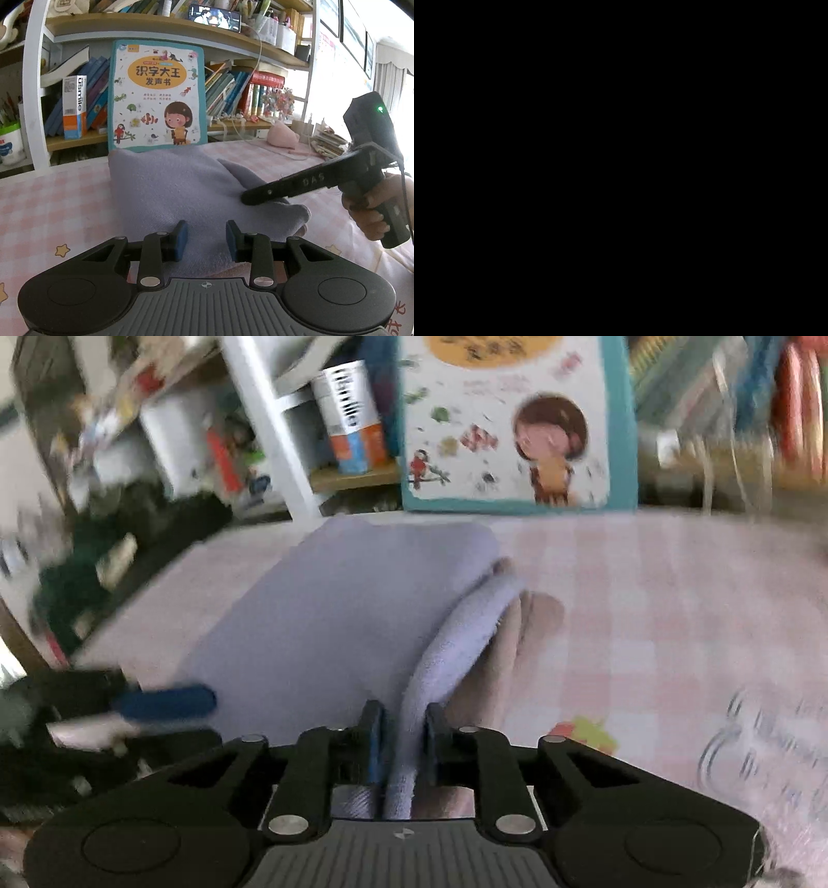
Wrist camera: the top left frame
Operator: I'd like to know the distance between the pink checked tablecloth at (51, 201) and the crowded bookshelf at (232, 88).
Robot: 61.0 centimetres
Operator: How far is the pink checked tablecloth at (51, 201) from me, looking through this camera?
Robot: 23.0 centimetres
Operator: Give me the range from the camera to the spot at pixel (200, 90).
Robot: 46.8 centimetres
Operator: How far does the camera sit from the spot at pixel (315, 219)?
Robot: 26.3 centimetres
